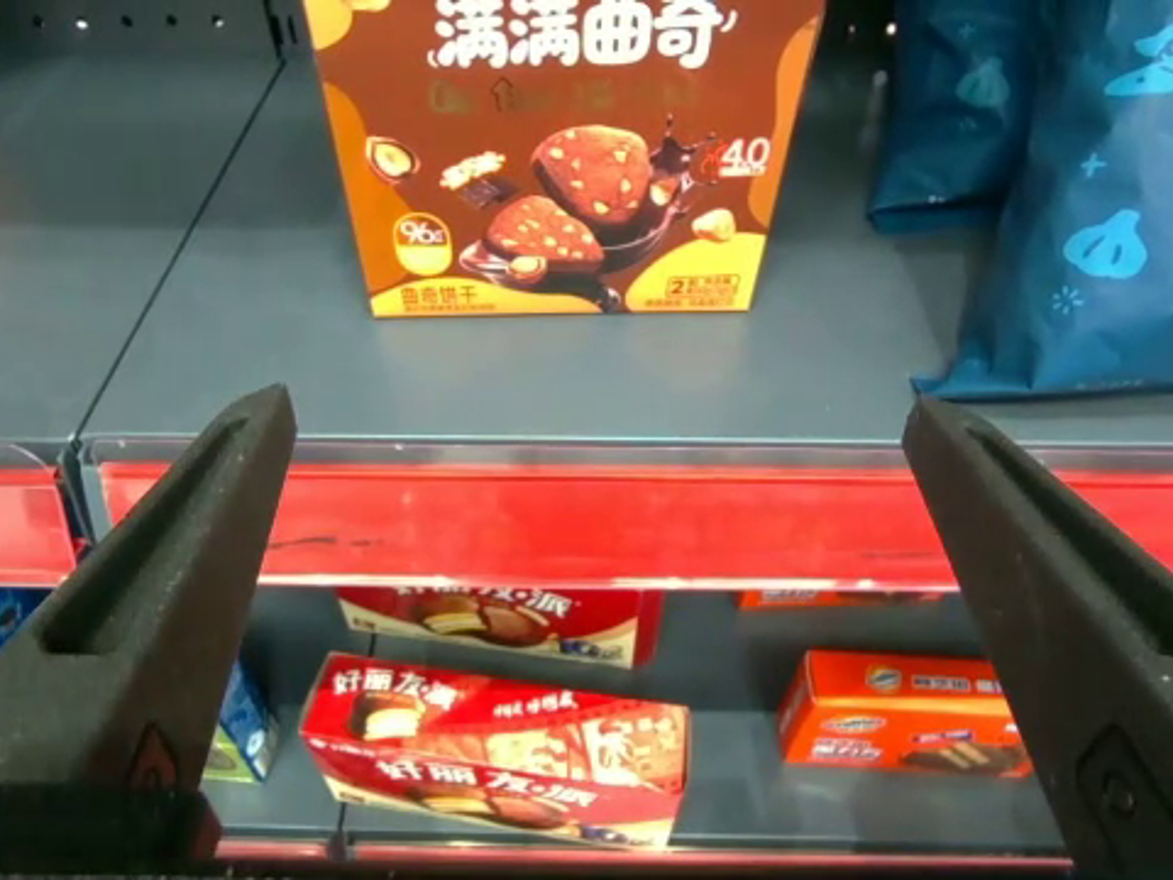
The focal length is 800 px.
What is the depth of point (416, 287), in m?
0.263
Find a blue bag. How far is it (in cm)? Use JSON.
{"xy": [1157, 289], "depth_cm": 20.5}
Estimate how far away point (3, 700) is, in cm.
6.8
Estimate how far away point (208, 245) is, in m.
0.314
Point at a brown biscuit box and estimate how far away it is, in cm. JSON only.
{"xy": [560, 130], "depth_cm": 22.1}
